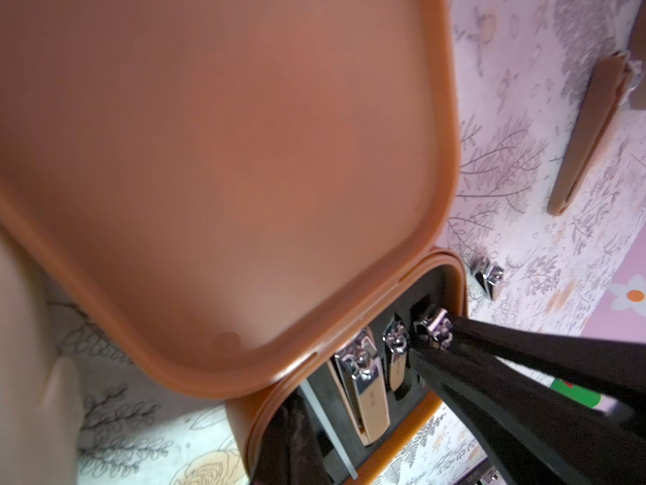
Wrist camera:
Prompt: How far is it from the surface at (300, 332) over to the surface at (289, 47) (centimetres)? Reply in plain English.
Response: Looks like 7.1 centimeters.

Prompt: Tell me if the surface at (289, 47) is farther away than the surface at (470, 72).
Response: No.

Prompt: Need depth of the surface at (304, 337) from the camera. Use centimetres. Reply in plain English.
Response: Its depth is about 8.3 centimeters.

